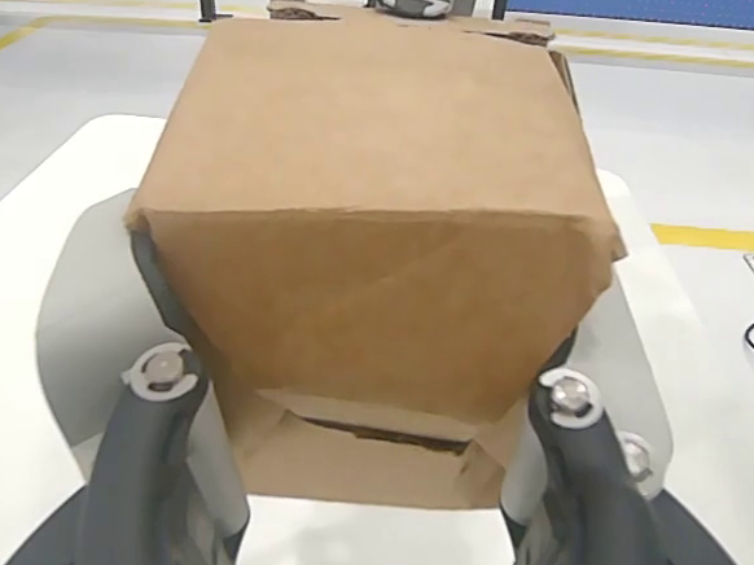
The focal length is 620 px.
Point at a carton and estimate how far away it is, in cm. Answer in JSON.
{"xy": [369, 200], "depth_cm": 8.9}
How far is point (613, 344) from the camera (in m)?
0.10
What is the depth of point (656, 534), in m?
0.07
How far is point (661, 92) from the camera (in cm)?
252.3
